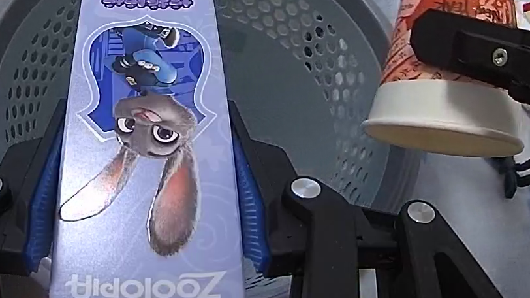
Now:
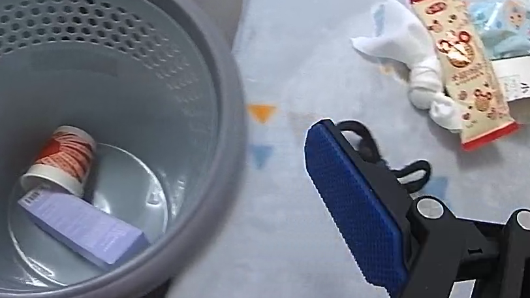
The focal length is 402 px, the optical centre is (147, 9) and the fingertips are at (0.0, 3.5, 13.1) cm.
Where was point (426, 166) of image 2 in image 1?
out of view
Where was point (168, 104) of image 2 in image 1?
[300, 86]
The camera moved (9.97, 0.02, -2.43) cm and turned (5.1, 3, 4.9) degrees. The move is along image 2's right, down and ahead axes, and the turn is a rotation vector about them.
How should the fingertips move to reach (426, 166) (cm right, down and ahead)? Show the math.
Same point in image 1: out of view, so can't triangulate
Estimated depth ≈ 18.6 cm
Right of the camera ≈ 16.9 cm
Down from the camera ≈ 9.5 cm
Offset = (right, down, depth) − fingertips = (16.9, 9.5, 18.6) − (0.0, 3.5, 13.1) = (16.9, 6.0, 5.5) cm
Is that point where the fingertips would close? no
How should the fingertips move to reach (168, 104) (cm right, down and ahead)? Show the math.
Same point in image 1: (300, 86)
Lens distortion: too large to triangulate
Estimated depth ≈ 35.2 cm
Right of the camera ≈ 1.8 cm
Down from the camera ≈ 8.5 cm
Offset = (right, down, depth) − fingertips = (1.8, 8.5, 35.2) − (0.0, 3.5, 13.1) = (1.8, 5.0, 22.1) cm
Is that point where the fingertips would close? no
